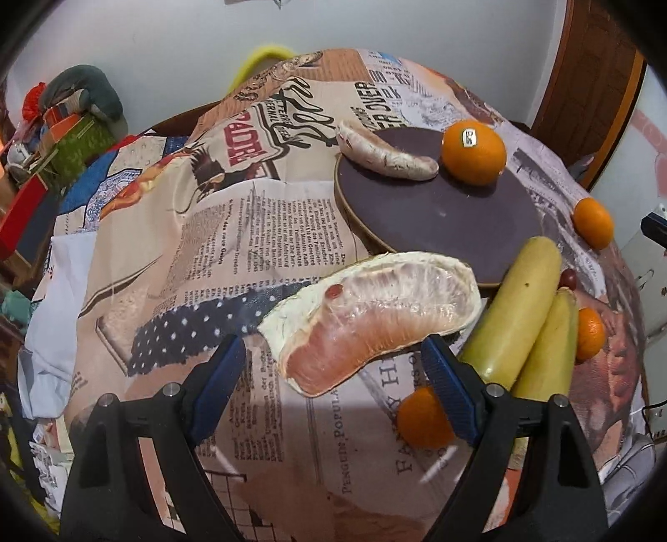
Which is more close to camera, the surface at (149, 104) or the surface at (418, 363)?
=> the surface at (418, 363)
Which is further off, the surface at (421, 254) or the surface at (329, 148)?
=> the surface at (329, 148)
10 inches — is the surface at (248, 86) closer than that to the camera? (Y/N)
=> N
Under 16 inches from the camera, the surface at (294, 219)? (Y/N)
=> Y
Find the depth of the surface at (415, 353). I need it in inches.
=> roughly 5.1 inches
